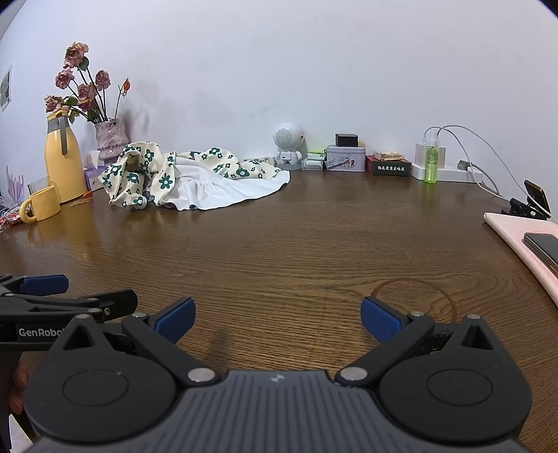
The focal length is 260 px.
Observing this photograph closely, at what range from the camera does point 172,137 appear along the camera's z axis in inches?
32.62

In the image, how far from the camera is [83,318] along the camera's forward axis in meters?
0.071

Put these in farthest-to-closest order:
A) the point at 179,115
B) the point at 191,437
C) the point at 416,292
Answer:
1. the point at 179,115
2. the point at 416,292
3. the point at 191,437

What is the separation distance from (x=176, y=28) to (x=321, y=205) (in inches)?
32.48

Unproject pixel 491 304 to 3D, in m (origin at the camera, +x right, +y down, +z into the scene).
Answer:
(0.192, 0.064, 0.169)

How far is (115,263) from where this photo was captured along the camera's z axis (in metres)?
0.282

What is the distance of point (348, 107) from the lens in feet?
2.147

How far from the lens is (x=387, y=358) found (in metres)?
0.062

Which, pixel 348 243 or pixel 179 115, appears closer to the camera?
pixel 348 243

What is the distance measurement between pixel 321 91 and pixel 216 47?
37.2 centimetres

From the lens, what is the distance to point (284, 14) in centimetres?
56.9

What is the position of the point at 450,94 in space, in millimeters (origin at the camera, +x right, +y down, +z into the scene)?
(490, -395, 544)

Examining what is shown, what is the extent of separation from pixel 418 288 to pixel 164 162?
0.502 meters

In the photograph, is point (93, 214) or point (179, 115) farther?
point (179, 115)

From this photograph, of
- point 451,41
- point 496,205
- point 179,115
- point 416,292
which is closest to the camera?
point 416,292

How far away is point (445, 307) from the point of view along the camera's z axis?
0.592ft

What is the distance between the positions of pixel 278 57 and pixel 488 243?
27.82 inches

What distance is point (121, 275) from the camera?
25.7 cm

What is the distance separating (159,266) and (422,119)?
73.1 cm

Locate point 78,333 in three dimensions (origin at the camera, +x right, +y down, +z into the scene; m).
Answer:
(-0.068, 0.034, 0.064)

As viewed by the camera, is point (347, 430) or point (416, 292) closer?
point (347, 430)

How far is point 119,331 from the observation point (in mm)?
75

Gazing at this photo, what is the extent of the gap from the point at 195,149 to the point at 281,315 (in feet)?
2.542
